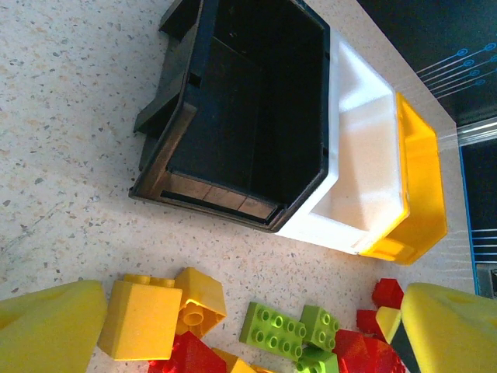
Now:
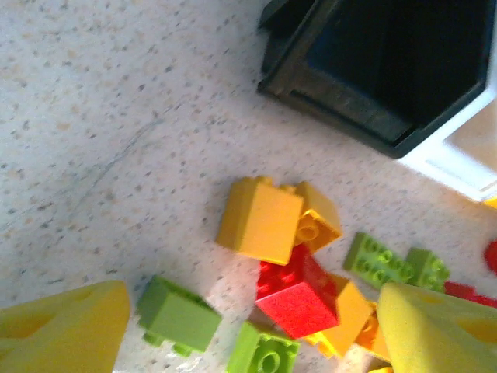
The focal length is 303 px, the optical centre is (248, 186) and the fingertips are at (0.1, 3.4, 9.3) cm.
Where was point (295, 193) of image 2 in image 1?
[173, 286]
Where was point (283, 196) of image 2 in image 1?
[160, 292]
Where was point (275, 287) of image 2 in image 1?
out of view
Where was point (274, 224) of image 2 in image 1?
[152, 322]
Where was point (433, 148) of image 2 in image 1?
[302, 220]
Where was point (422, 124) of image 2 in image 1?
[287, 204]
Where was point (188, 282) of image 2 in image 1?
out of view
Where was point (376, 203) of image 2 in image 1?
[266, 271]
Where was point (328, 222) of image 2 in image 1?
[209, 307]
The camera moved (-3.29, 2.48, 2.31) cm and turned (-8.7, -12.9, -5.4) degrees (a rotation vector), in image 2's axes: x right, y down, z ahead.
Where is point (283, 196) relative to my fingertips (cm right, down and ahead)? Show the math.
In image 1: (160, 292)
Lens distortion: small
Without the rotation = (160, 292) rotated by (8.7, 12.9, 5.4) degrees = (226, 234)
Parallax in x = 226 - 283 = -57 px
Pixels from centre = 226 - 248 = -22 px
Depth = (focal length * move right - pixels from centre * move ahead) / parallax = (303 * (-3.29) - (-22) * 2.31) / (-57) = (-996.87 - (-50.82)) / (-57) = -946.05 / (-57) = 16.6 cm
Right of the camera = (x - centre x) * depth / focal length = (283 - 248) * 16.6 / 303 = 1.9 cm
Down from the camera = (y - centre y) * depth / focal length = (196 - 186) * 16.6 / 303 = 0.5 cm
From the fingertips = (right, down, depth) - fingertips = (1.9, 0.5, 16.6) - (0.1, 3.4, 9.3) = (1.8, -2.9, 7.3) cm
Between the fingers? no
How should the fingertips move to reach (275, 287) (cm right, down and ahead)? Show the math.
In image 1: out of view, so can't triangulate
Depth ≈ 16.4 cm
Right of the camera = (x - centre x) * depth / focal length = (275 - 248) * 16.4 / 303 = 1.5 cm
Down from the camera = (y - centre y) * depth / focal length = (287 - 186) * 16.4 / 303 = 5.5 cm
From the fingertips = (right, down, depth) - fingertips = (1.5, 5.5, 16.4) - (0.1, 3.4, 9.3) = (1.4, 2.1, 7.1) cm
Between the fingers? no
